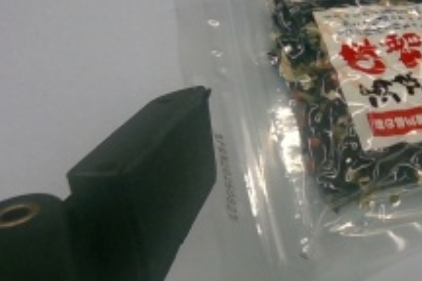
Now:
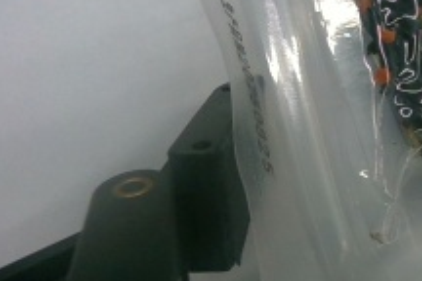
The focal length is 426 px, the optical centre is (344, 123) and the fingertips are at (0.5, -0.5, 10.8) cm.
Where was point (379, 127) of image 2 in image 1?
[307, 195]
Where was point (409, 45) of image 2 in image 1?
[327, 147]
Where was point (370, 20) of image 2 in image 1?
[304, 134]
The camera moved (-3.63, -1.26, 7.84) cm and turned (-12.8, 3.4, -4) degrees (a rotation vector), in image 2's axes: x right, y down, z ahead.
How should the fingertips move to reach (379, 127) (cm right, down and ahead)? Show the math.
Same point in image 1: (307, 195)
Lens distortion: small
With the camera's turn undone = (307, 195) rotated by (12.8, -3.4, 4) degrees = (280, 96)
Parallax in x = 280 - 379 = -99 px
Pixels from centre = 280 - 344 = -64 px
Depth = (focal length * move right - pixels from centre * move ahead) / parallax = (426 * (-3.63) - (-64) * 7.84) / (-99) = (-1546.38 - (-501.76)) / (-99) = -1044.62 / (-99) = 10.6 cm
Right of the camera = (x - centre x) * depth / focal length = (379 - 344) * 10.6 / 426 = 0.9 cm
Down from the camera = (y - centre y) * depth / focal length = (127 - 123) * 10.6 / 426 = 0.1 cm
From the fingertips = (right, down, depth) - fingertips = (0.9, 0.1, 10.6) - (0.5, -0.5, 10.8) = (0.4, 0.6, -0.2) cm
Would the fingertips close on that exact spot? yes
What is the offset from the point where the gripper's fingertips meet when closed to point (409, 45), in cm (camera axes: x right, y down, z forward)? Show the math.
Same point in image 1: (327, 147)
Lens distortion: small
With the camera's turn undone = (327, 147) rotated by (12.8, -3.4, 4) degrees = (303, 49)
Parallax in x = 303 - 409 = -106 px
Pixels from centre = 303 - 344 = -41 px
Depth = (focal length * move right - pixels from centre * move ahead) / parallax = (426 * (-3.63) - (-41) * 7.84) / (-106) = (-1546.38 - (-321.44)) / (-106) = -1224.94 / (-106) = 11.6 cm
Right of the camera = (x - centre x) * depth / focal length = (409 - 344) * 11.6 / 426 = 1.8 cm
Down from the camera = (y - centre y) * depth / focal length = (45 - 123) * 11.6 / 426 = -2.1 cm
From the fingertips = (right, down, depth) - fingertips = (1.8, -2.1, 11.6) - (0.5, -0.5, 10.8) = (1.3, -1.6, 0.8) cm
Would the fingertips close on that exact spot? maybe
